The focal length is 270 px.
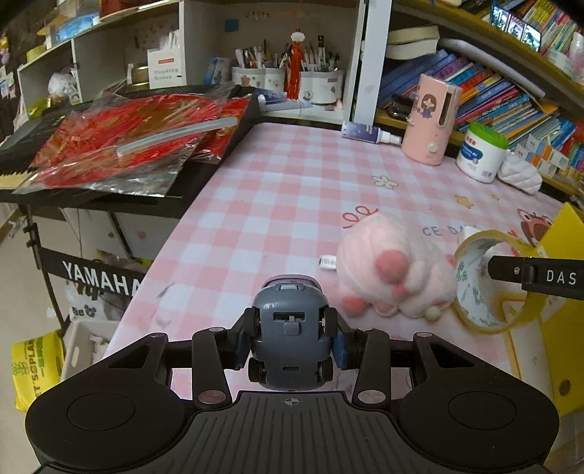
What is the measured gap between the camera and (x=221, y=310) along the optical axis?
8.83 inches

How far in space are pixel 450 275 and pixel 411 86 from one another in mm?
517

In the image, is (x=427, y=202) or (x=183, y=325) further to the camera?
(x=427, y=202)

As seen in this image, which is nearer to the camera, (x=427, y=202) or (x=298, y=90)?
(x=427, y=202)

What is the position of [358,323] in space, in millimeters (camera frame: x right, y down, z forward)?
(56, 62, 223)

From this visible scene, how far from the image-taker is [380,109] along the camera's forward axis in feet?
1.787

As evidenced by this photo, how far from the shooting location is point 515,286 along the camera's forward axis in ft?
0.856

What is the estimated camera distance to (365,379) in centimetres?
6.8

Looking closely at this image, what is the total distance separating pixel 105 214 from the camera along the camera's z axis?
874 mm

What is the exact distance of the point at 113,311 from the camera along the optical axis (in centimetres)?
88.0

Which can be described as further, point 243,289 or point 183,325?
point 243,289

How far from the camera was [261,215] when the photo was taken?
0.314 meters

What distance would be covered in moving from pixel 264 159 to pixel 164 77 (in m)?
0.451

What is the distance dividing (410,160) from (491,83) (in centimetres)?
34.9

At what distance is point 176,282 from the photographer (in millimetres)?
240

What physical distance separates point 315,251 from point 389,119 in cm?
40.1

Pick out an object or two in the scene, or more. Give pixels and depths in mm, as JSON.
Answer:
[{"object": "pink checked tablecloth", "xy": [292, 197], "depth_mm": 344}, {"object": "grey toy car", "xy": [290, 339], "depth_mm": 120}]

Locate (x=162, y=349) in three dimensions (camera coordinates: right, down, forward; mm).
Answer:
(-45, 33, 82)
